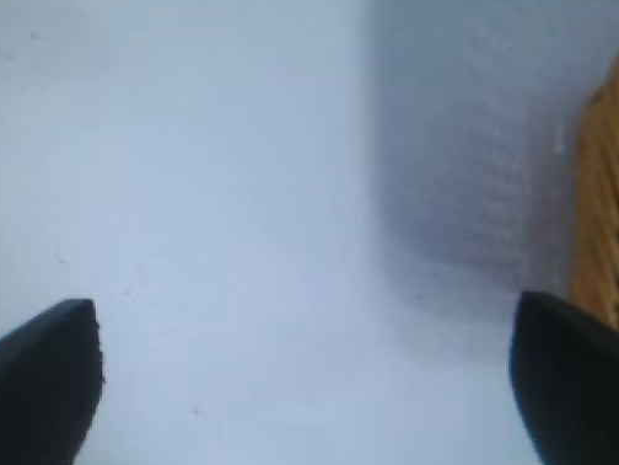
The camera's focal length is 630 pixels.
Depth to point x=423, y=443, please.
[A] 102 millimetres
[B] 57 millimetres
[C] 182 millimetres
[D] 324 millimetres
[D] 324 millimetres

Depth to point x=421, y=170, please.
[A] 179 millimetres
[B] 459 millimetres
[C] 286 millimetres
[C] 286 millimetres

Depth to point x=122, y=15, please.
[A] 263 millimetres
[B] 600 millimetres
[C] 174 millimetres
[D] 397 millimetres
[A] 263 millimetres

Depth to point x=305, y=293, please.
[A] 300 millimetres
[B] 486 millimetres
[A] 300 millimetres

Depth to point x=264, y=354, please.
[A] 104 millimetres
[B] 179 millimetres
[C] 530 millimetres
[D] 308 millimetres
[D] 308 millimetres

Depth to point x=458, y=365, please.
[A] 314 millimetres
[B] 676 millimetres
[A] 314 millimetres

Depth to point x=538, y=247, please.
[A] 164 millimetres
[B] 543 millimetres
[C] 299 millimetres
[C] 299 millimetres

